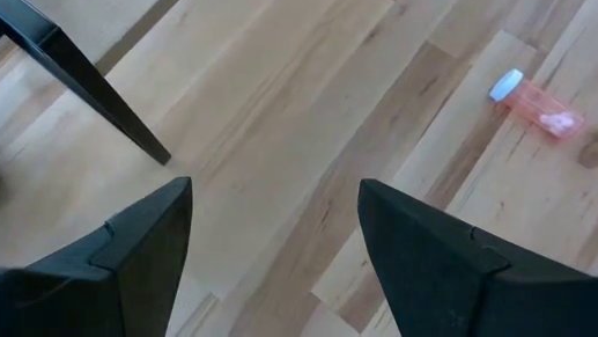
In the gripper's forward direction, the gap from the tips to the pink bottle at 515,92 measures 19.3 cm.
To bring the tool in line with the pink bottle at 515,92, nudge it right.
